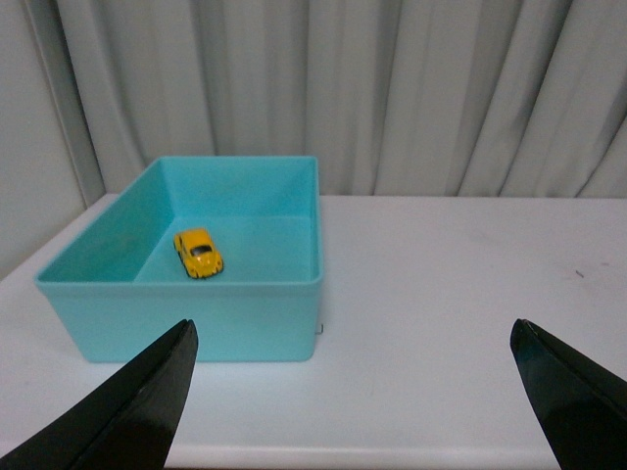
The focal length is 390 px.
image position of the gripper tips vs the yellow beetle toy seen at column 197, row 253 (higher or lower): lower
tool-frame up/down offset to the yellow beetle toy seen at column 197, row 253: down: 7.3 inches
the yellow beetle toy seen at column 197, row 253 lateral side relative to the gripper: left
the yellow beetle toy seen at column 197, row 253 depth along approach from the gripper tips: 13.1 inches
